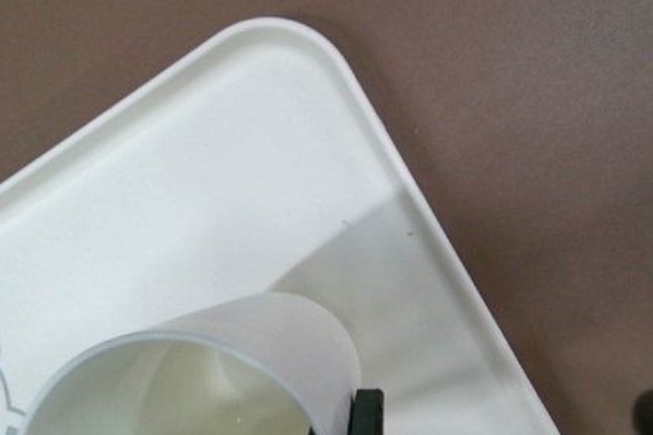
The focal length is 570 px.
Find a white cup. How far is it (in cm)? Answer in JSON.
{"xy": [229, 382], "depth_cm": 20.1}
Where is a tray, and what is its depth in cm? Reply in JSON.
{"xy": [245, 176], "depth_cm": 21.3}
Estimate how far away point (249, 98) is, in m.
0.209
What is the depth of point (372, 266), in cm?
20.9
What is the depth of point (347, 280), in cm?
21.1
